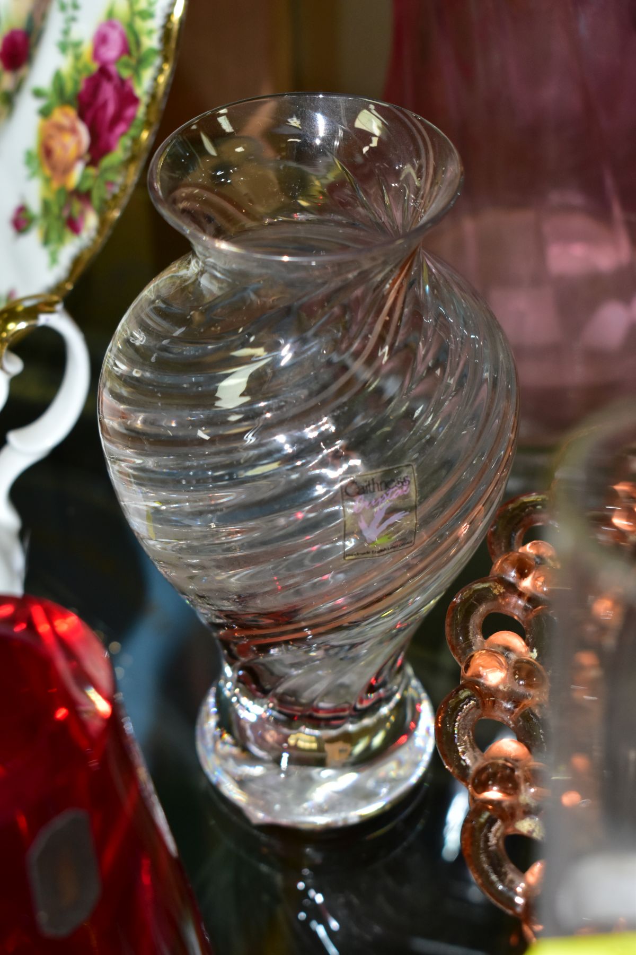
Answer this for the image: the circular glass foot closer to the camera than the paper label on glass near 379,512? Answer: no
Work out how far the clear glass swirl vase near 311,437 is from the flared glass rim near 305,257. Answer: Between the clear glass swirl vase near 311,437 and the flared glass rim near 305,257, the distance is 4 centimetres.
For this image, determine the depth of the clear glass swirl vase near 311,437. Answer: The camera sees the clear glass swirl vase near 311,437 at a depth of 31 centimetres.
